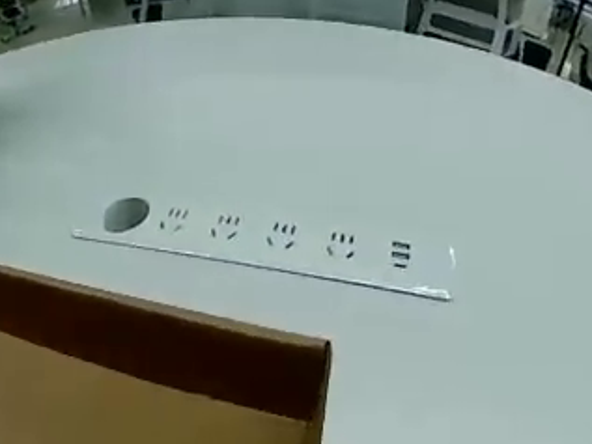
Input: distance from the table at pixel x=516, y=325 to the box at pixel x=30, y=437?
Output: 28.2 centimeters
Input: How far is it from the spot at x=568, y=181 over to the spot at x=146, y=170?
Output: 43.3 centimeters
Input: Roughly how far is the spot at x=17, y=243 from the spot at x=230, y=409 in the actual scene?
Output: 26.6 centimeters
